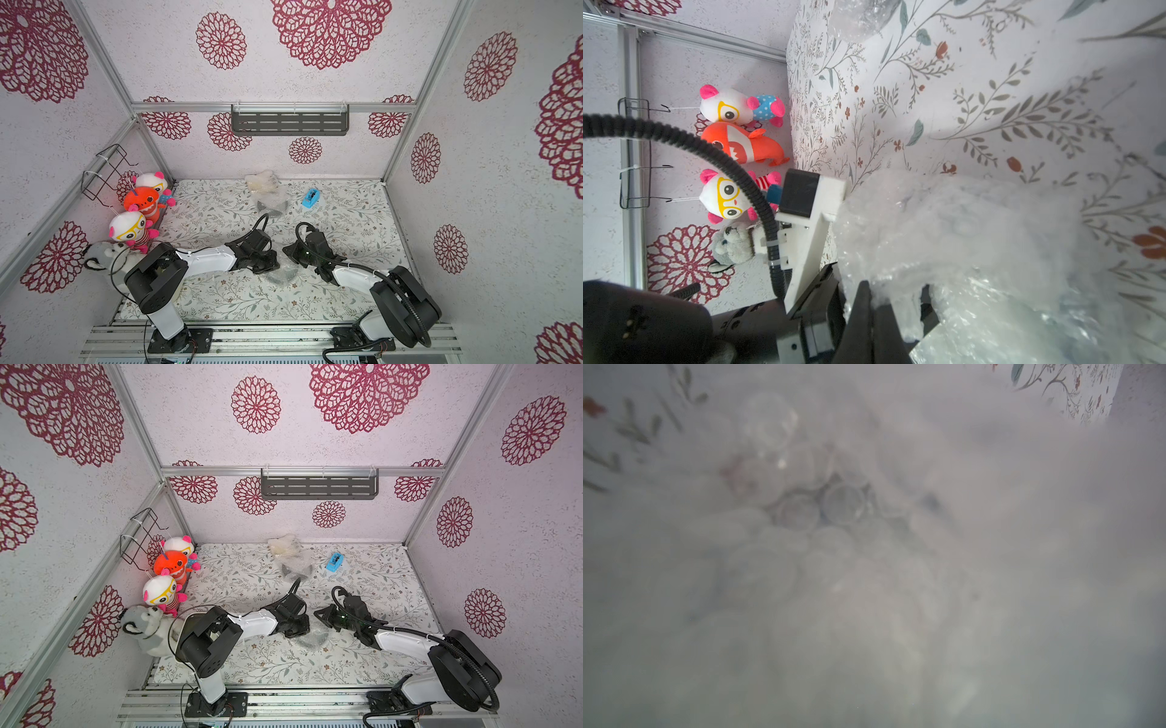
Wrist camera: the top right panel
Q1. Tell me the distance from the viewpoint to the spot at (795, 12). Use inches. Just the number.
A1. 21.9

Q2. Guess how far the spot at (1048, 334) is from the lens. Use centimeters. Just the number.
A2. 9.6

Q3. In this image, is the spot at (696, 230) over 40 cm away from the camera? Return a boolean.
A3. true

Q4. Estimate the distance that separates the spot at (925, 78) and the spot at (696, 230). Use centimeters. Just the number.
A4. 69.3

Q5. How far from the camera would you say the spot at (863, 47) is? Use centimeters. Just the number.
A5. 26.8

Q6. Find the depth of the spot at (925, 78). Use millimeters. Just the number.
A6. 183

